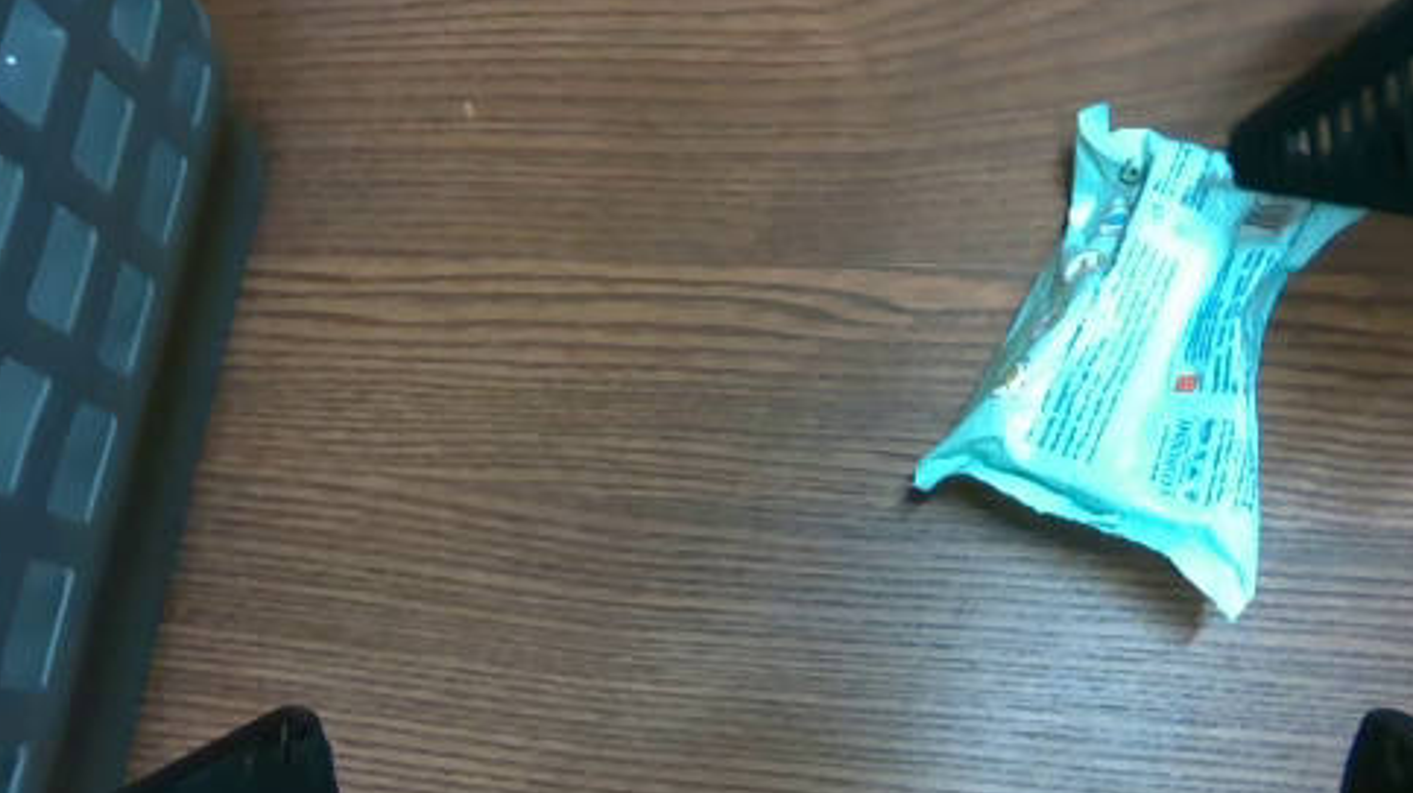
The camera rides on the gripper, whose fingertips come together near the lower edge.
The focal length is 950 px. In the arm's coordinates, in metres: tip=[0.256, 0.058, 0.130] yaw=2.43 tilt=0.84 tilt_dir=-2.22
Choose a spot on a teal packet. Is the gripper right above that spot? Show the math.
Teal packet: pixel (1142, 378)
Where the gripper would land: (855, 789)
Gap right in the image ~ 0.068 m
Gap up in the image ~ 0.091 m
Image right, in the arm's axes = (cos(yaw), sin(yaw)) = (cos(2.43), sin(2.43)) = (-0.757, 0.653)
Image up, in the arm's axes = (-sin(yaw), cos(yaw)) = (-0.653, -0.757)
Move = gap right * image right + gap up * image up = 0.068 * (-0.757, 0.653) + 0.091 * (-0.653, -0.757) = (-0.111, -0.024) m
New position = tip + move = (0.256, 0.058) + (-0.111, -0.024) = (0.145, 0.034) m
Distance to move = sqrt((-0.111)**2 + (-0.024)**2) = 0.114 m
Lined up (within 0.02 m)? 0.114 >= 0.02, so no
